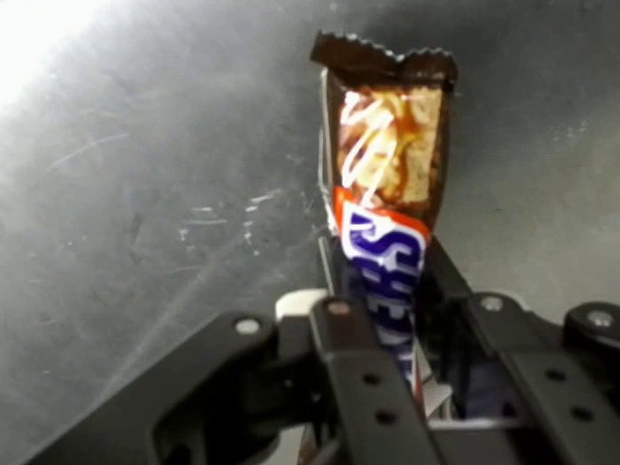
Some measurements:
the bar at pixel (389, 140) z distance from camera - 14.2 cm
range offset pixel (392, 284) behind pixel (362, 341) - 3.8 cm
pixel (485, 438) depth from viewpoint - 9.4 cm
